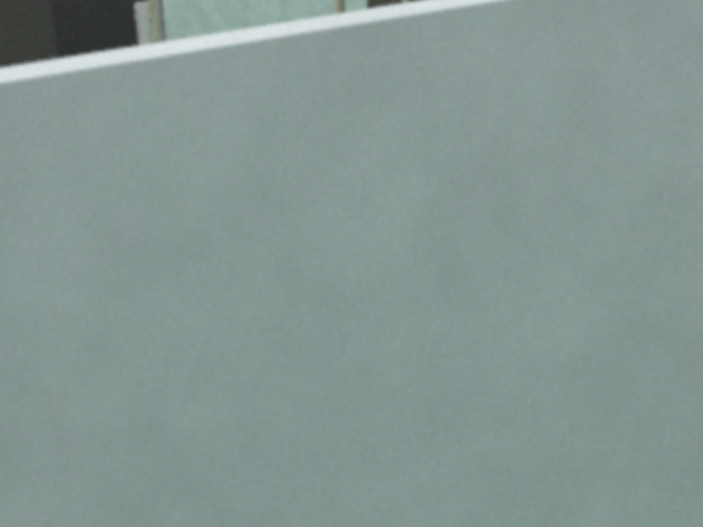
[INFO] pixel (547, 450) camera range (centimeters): 67
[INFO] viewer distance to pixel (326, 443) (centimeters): 61
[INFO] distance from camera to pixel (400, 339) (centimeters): 61
